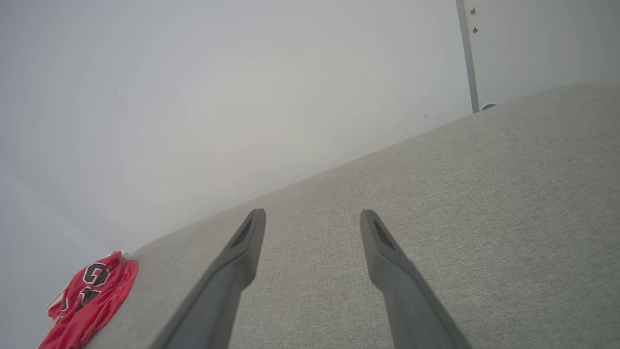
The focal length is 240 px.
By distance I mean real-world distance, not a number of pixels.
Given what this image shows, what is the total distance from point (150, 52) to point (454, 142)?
618 millimetres

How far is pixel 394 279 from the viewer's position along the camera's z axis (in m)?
0.077

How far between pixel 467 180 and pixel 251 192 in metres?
0.555

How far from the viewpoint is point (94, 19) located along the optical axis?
48.1cm

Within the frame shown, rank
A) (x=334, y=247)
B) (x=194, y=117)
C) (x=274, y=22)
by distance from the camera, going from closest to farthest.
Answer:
(x=334, y=247) < (x=274, y=22) < (x=194, y=117)

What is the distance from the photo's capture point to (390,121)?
1.869 ft

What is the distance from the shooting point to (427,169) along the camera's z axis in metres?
0.308

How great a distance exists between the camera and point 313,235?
0.302 m

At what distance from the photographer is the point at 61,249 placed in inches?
31.07

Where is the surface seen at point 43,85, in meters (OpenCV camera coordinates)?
(-0.663, -0.221, 0.562)

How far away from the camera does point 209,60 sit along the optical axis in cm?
51.6

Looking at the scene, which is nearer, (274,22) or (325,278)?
(325,278)

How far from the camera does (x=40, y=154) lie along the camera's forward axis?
26.43 inches

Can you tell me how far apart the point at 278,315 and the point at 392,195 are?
18.4cm

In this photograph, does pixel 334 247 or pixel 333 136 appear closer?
pixel 334 247

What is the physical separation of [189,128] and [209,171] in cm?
12.9

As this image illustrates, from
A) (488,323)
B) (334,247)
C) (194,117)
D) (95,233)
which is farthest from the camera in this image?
(95,233)

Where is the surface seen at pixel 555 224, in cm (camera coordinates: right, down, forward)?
(19.6, 4.1, 18.5)

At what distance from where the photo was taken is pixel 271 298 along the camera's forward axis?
10.05 inches

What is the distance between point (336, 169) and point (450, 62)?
33.9cm

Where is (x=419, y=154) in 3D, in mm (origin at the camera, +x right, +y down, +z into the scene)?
(158, -27, 347)

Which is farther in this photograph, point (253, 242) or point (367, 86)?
point (367, 86)

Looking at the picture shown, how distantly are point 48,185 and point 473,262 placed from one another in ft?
3.680
